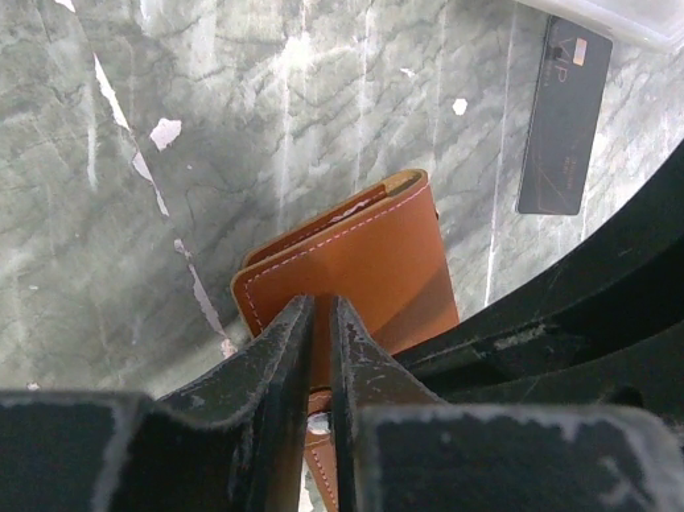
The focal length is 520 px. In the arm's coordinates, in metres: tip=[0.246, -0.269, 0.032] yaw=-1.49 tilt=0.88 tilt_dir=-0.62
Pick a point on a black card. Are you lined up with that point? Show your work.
Black card: pixel (576, 54)
Spot straight below the gripper: (297, 288)
Gap right in the picture ≈ 0.147 m
Gap up in the picture ≈ 0.081 m
Picture right, in the arm's axes = (cos(yaw), sin(yaw)) = (cos(-1.49), sin(-1.49)) = (0.081, -0.997)
Picture up, in the arm's axes = (-sin(yaw), cos(yaw)) = (0.997, 0.081)
Move = gap right · picture right + gap up · picture up = 0.147 · (0.081, -0.997) + 0.081 · (0.997, 0.081) = (0.093, -0.140) m
New position = tip + move = (0.246, -0.269) + (0.093, -0.140) = (0.339, -0.409) m
Length of the move = √(0.093² + (-0.140)²) = 0.168 m
Lined up (within 0.02 m)? 0.168 ≥ 0.02, so no
